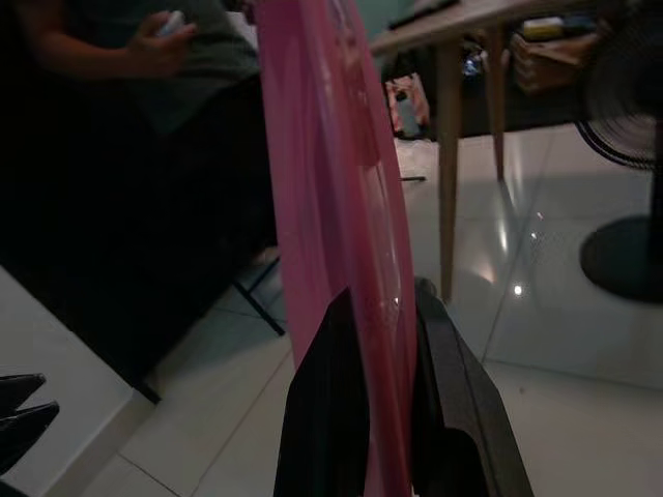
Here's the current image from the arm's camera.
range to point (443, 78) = 82 centimetres.
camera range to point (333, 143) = 7 centimetres.
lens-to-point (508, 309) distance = 105 centimetres.
